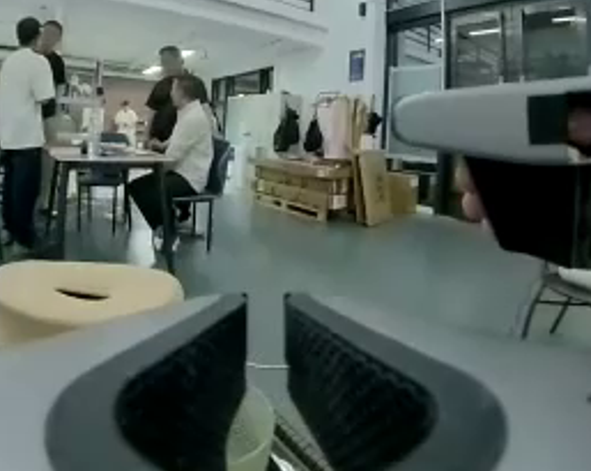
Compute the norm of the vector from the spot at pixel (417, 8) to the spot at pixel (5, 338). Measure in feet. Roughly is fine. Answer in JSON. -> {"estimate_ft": 16}
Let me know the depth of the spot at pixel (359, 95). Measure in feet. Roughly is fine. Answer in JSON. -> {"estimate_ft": 15}
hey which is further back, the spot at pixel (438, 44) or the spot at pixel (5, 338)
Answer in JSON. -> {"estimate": "spot at pixel (438, 44)"}
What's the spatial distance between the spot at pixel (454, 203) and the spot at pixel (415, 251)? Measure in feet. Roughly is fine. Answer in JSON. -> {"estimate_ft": 5}
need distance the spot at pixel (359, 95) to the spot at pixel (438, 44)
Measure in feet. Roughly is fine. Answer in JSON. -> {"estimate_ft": 4}
